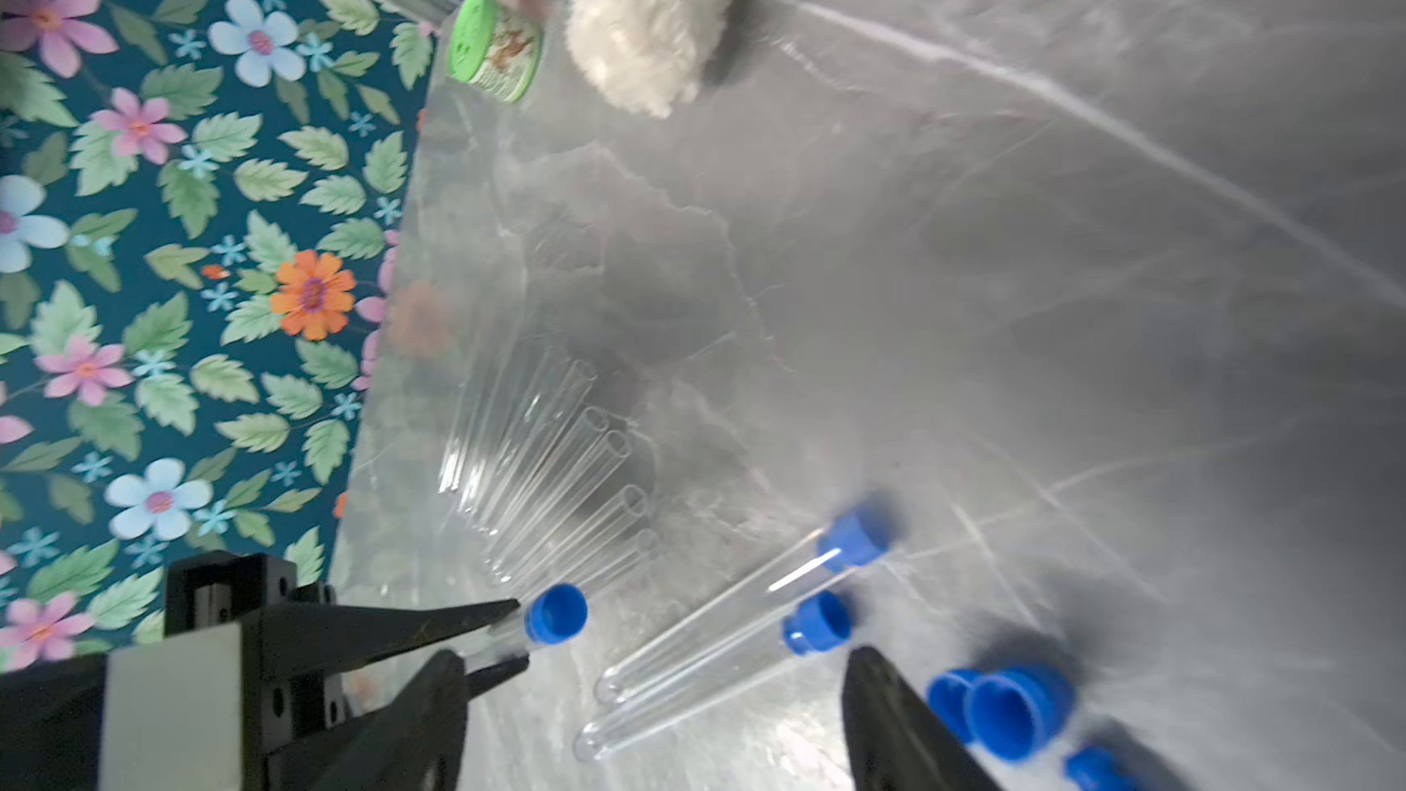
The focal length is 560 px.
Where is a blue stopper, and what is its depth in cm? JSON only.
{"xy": [819, 621], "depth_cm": 17.5}
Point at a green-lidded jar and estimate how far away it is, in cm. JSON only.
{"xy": [493, 53], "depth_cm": 43.4}
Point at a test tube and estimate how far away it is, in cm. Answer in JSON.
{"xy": [846, 545], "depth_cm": 17.2}
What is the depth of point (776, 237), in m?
0.23
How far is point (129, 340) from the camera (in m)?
0.61
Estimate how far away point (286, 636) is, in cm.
17.6
